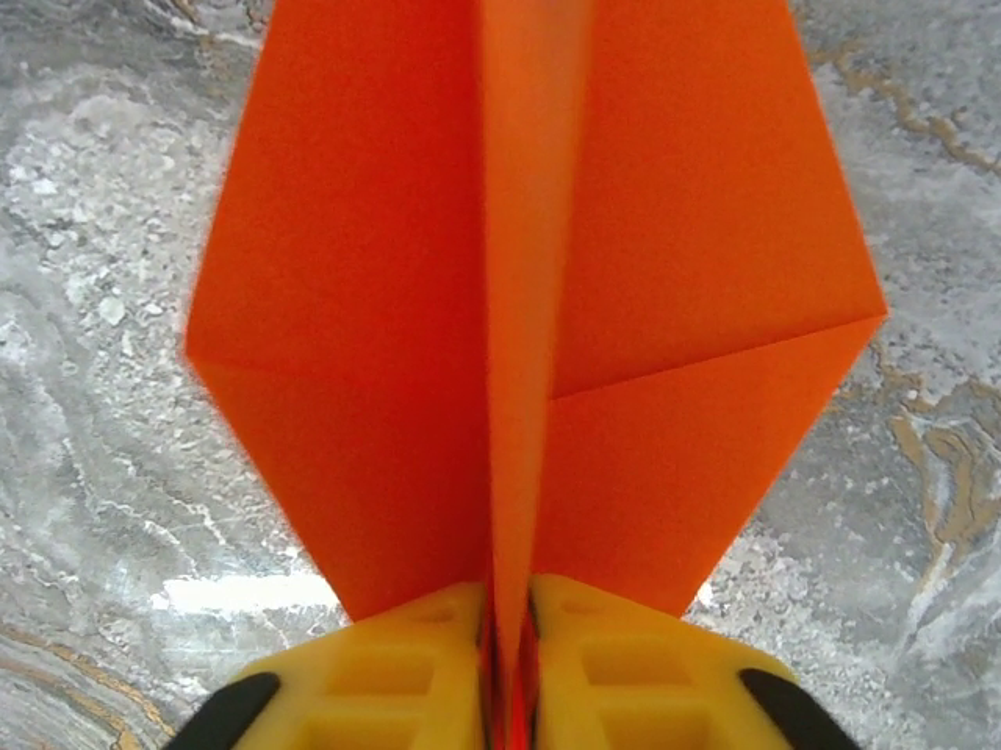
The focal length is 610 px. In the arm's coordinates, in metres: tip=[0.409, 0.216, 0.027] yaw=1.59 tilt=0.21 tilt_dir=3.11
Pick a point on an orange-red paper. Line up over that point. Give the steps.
Orange-red paper: pixel (537, 296)
Where the gripper would land: (508, 569)
Error right in the image ≈ 0.006 m
Error up in the image ≈ 0.046 m
Image right, in the arm's axes = (cos(yaw), sin(yaw)) = (cos(1.59), sin(1.59)) = (-0.019, 1.000)
Image up, in the arm's axes = (-sin(yaw), cos(yaw)) = (-1.000, -0.019)
Move = error right × image right + error up × image up = 0.006 × (-0.019, 1.000) + 0.046 × (-1.000, -0.019) = (-0.046, 0.005) m
Goal = tip + move = (0.409, 0.216) + (-0.046, 0.005) = (0.363, 0.221) m
Distance to move = √((-0.046)² + 0.005²) = 0.046 m
Lined up to begin with (within 0.02 m)? 0.046 ≥ 0.02, so no
